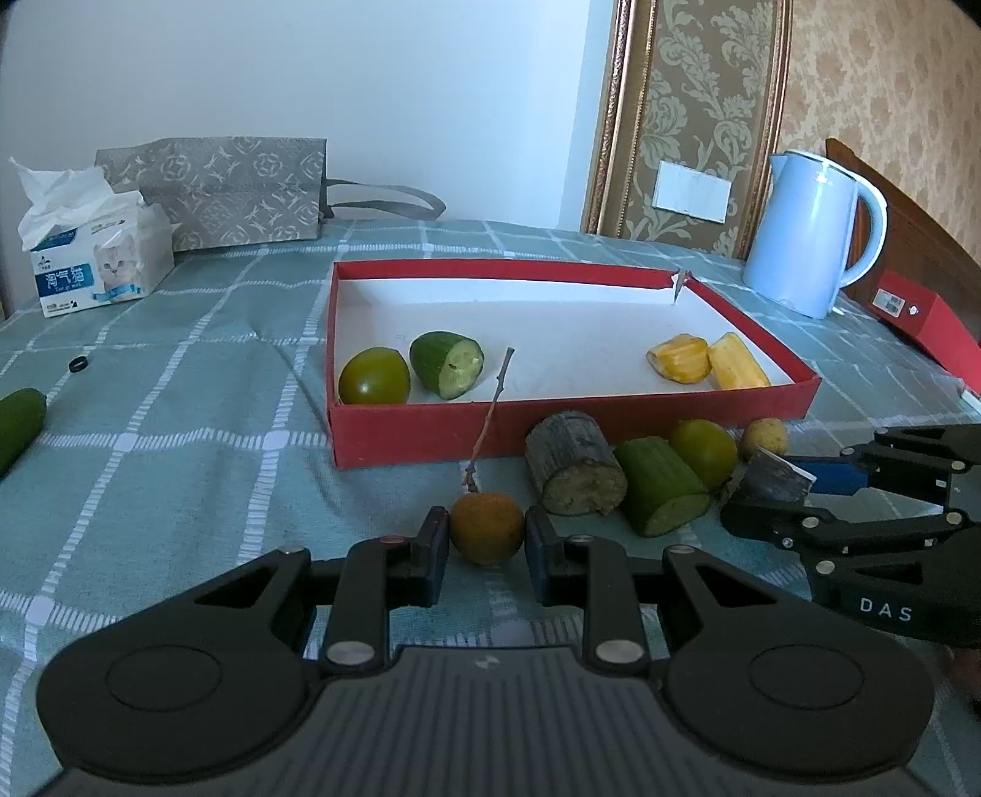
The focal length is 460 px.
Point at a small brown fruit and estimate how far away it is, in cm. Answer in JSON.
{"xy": [485, 521], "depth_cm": 13.8}
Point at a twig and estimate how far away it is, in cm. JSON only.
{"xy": [468, 474], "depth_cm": 19.6}
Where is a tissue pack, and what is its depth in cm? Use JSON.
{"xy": [114, 259], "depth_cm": 28.3}
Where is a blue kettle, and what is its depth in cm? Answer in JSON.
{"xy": [802, 241], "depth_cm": 50.0}
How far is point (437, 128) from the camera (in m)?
0.671
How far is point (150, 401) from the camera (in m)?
0.209
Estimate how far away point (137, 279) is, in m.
0.305
